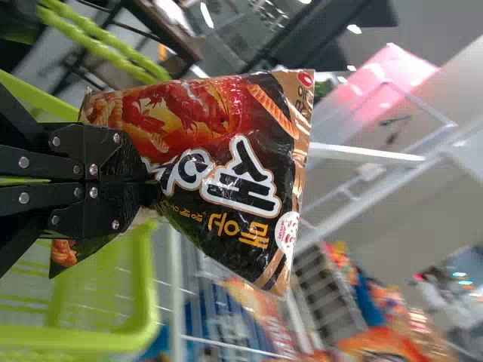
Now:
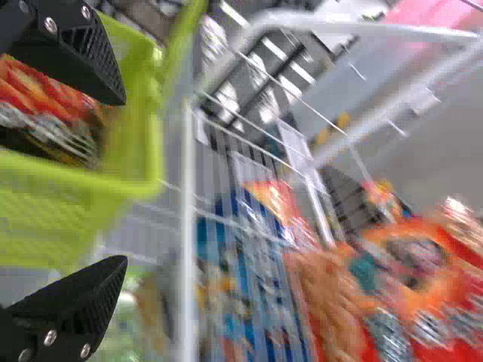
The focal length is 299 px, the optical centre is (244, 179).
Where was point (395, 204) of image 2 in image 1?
[351, 269]
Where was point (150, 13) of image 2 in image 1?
[117, 71]
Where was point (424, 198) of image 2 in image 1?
[375, 260]
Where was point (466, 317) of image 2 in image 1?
out of view
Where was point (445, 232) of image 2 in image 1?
[413, 347]
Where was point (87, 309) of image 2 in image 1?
on the gripper
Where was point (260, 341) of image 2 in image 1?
out of view
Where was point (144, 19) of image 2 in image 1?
[112, 79]
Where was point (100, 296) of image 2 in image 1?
on the gripper
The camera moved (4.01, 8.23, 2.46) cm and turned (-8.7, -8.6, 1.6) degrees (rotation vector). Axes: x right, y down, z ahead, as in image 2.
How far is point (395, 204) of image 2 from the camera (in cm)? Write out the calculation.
Same point in image 1: (351, 269)
Lens distortion: small
With the camera's turn undone = (351, 269) rotated by (8.7, 8.6, -1.6) degrees = (402, 222)
Disparity in y = 222 - 204 = 18 px
Pixels from centre = 222 - 179 = 43 px
Depth = (focal length * move down - pixels from centre * move ahead) / disparity = (299 * 8.23 - 43 * 2.46) / 18 = (2460.77 - 105.78) / 18 = 2354.99 / 18 = 130.8 cm
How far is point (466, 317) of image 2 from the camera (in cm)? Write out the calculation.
Same point in image 1: out of view, so can't triangulate
Estimated depth: about 26.5 cm
